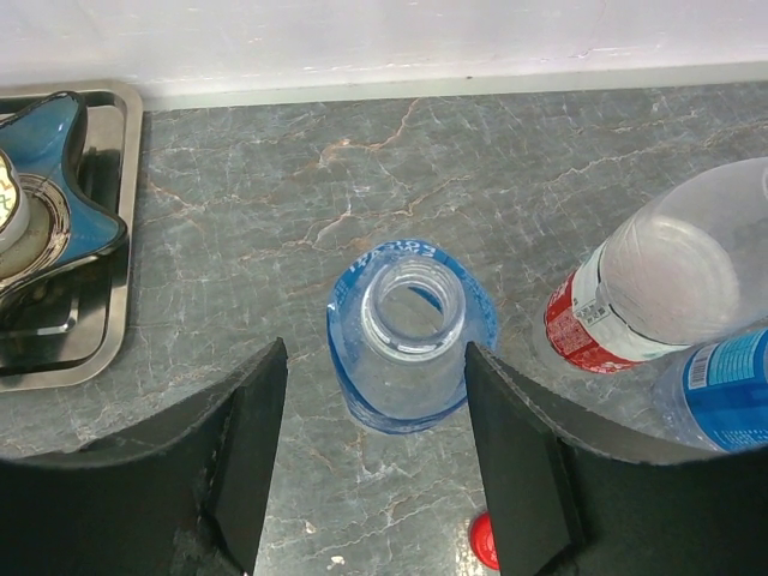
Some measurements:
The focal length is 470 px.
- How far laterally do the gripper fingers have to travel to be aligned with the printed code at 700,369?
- right: 0.187 metres
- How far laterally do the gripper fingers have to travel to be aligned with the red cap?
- right: 0.064 metres
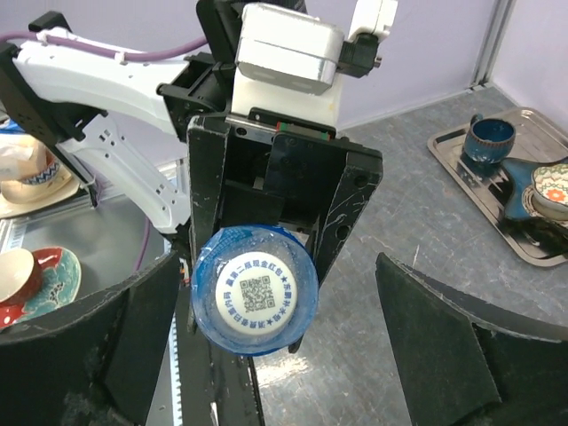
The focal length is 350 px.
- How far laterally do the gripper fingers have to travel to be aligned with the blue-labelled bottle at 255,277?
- left: 0.008 metres
